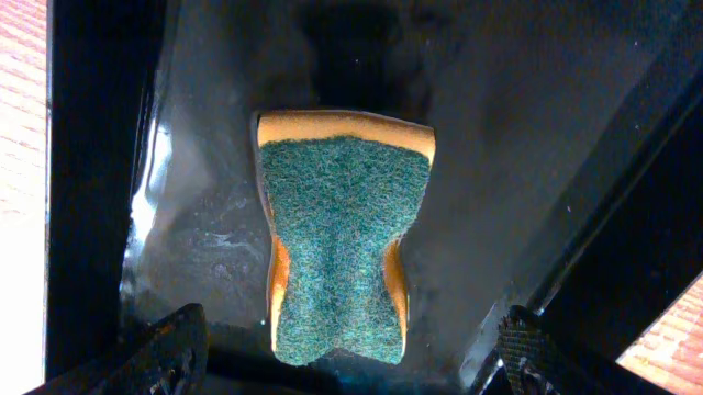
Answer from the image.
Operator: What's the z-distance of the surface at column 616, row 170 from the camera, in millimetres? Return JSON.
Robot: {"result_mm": 144}
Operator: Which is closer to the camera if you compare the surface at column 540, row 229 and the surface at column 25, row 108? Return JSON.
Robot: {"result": "surface at column 25, row 108"}
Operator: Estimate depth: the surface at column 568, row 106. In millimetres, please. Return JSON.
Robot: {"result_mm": 130}
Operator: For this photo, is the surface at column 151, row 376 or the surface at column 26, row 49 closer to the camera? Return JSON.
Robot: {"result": "surface at column 151, row 376"}
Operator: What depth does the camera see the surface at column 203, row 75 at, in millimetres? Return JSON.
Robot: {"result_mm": 122}
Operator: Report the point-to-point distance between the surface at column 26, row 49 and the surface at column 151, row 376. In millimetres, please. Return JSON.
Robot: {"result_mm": 116}
